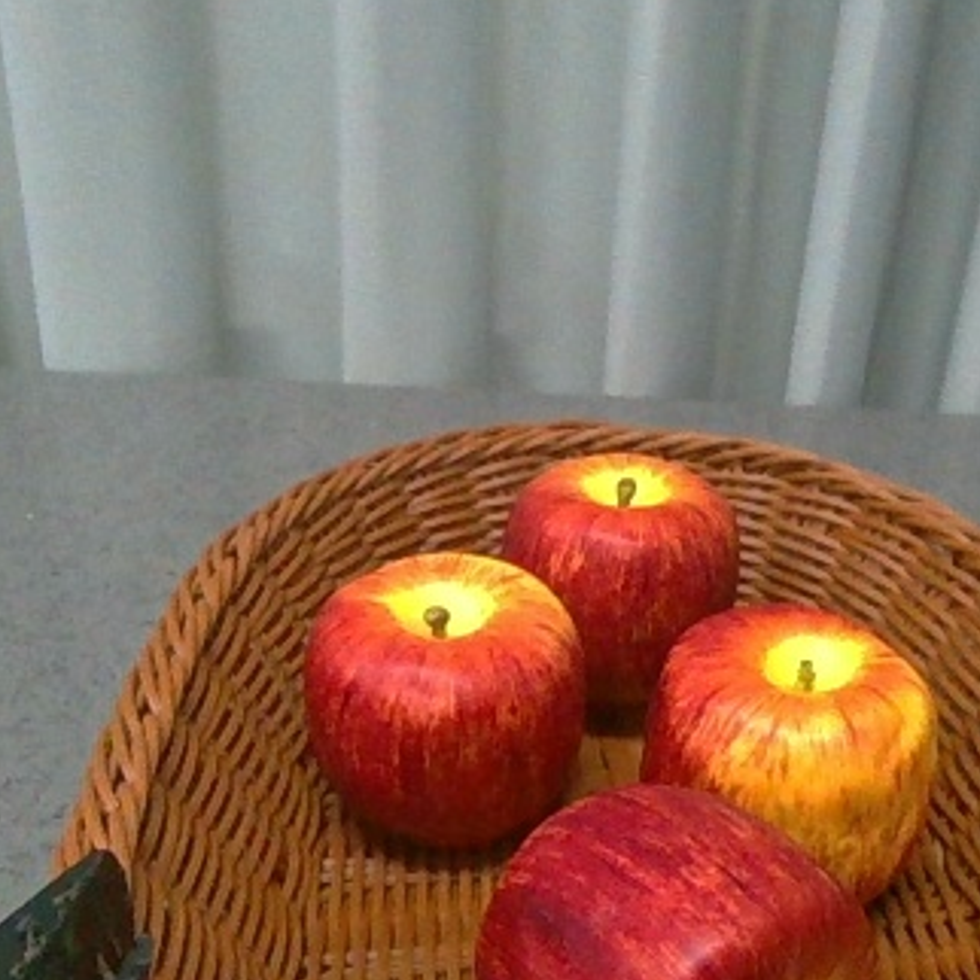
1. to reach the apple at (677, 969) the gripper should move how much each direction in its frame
1.8 centimetres to the right, then 7.9 centimetres down, then 6.4 centimetres forward.
